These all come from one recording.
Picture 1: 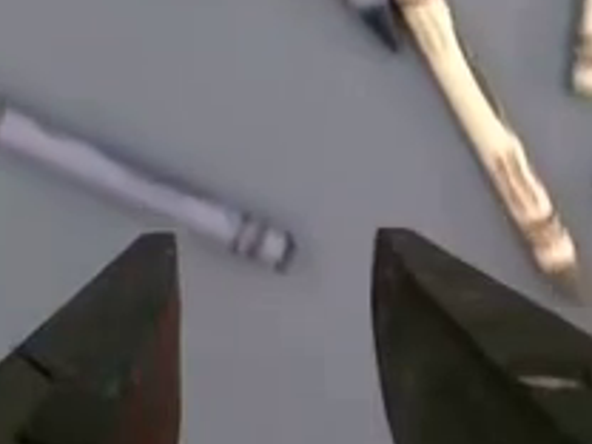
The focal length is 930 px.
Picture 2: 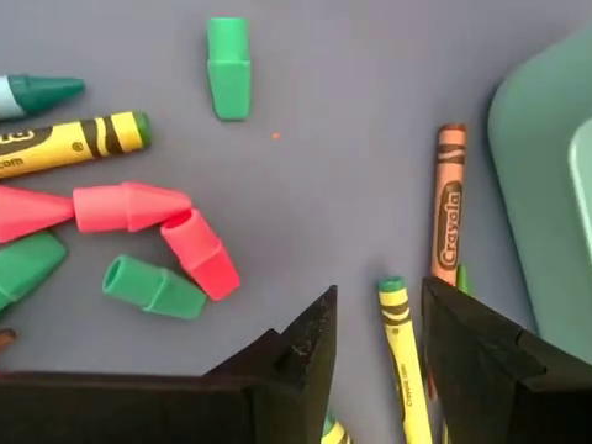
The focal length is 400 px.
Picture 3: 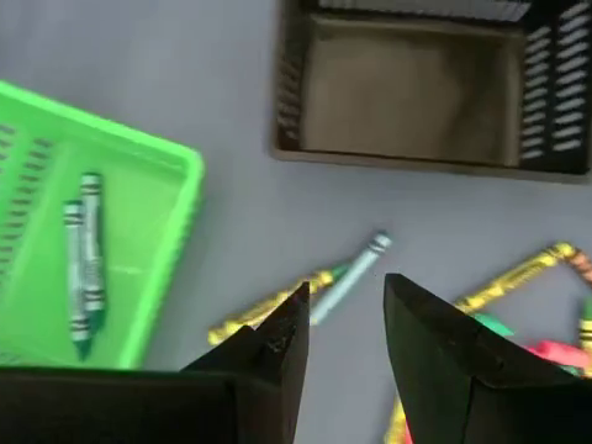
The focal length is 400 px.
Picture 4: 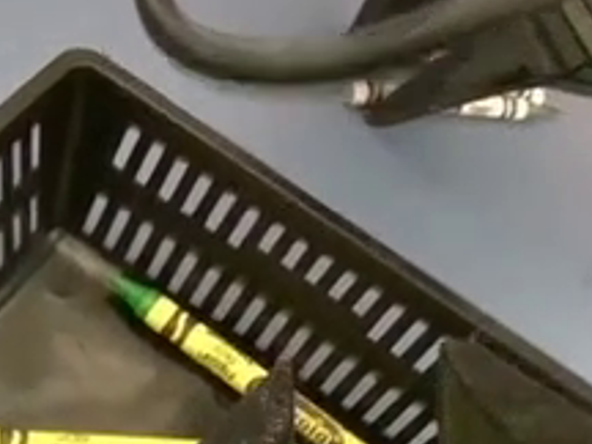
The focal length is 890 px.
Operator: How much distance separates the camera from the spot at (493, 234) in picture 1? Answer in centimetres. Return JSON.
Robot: {"value_cm": 21.3}
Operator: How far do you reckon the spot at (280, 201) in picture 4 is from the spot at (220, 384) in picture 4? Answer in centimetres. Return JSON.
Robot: {"value_cm": 5.5}
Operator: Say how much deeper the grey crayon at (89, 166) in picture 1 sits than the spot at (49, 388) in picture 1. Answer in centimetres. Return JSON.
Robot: {"value_cm": 12.0}
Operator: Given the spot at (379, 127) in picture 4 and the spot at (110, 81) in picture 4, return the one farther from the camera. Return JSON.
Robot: {"value": "spot at (379, 127) in picture 4"}
